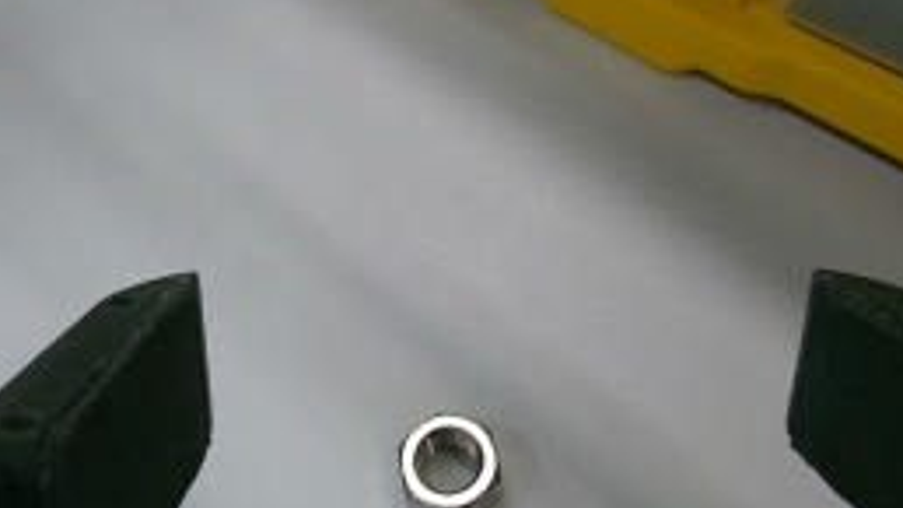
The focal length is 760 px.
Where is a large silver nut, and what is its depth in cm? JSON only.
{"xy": [446, 432], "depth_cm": 16.8}
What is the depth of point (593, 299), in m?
0.189
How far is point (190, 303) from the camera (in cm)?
9.2
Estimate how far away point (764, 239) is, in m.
0.195
